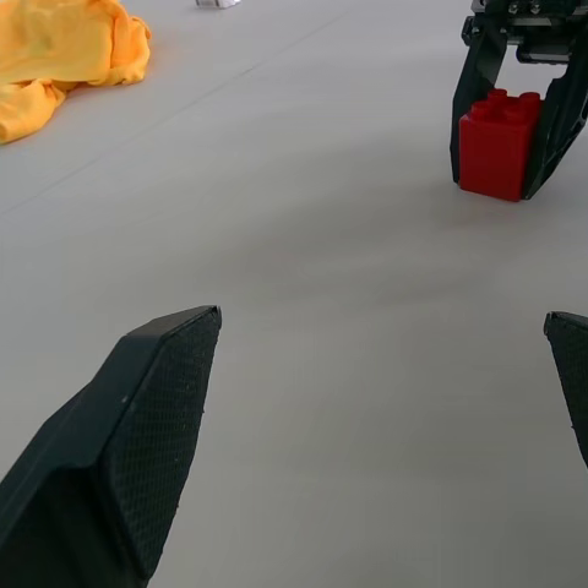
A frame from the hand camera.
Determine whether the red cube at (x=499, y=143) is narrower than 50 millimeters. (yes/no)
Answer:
Yes.
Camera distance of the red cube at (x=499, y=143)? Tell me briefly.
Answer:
In camera coordinates, the red cube at (x=499, y=143) has a depth of 22.3 centimeters.
